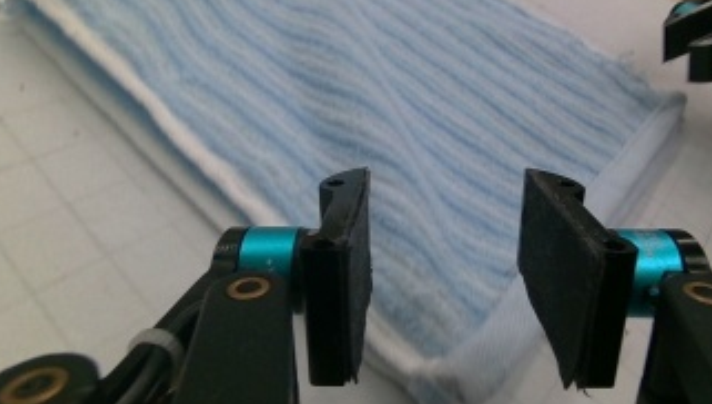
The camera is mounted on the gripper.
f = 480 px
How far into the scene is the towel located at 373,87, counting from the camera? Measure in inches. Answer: 9.1
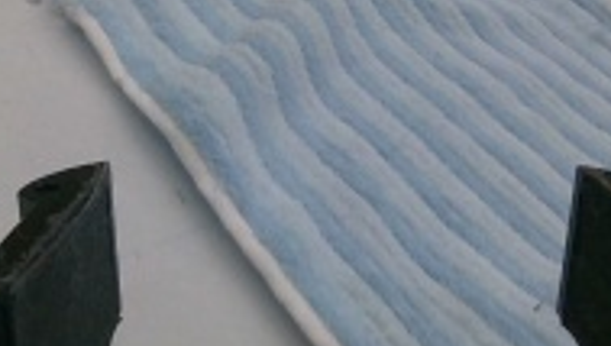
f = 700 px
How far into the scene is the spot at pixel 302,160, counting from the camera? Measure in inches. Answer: 8.5
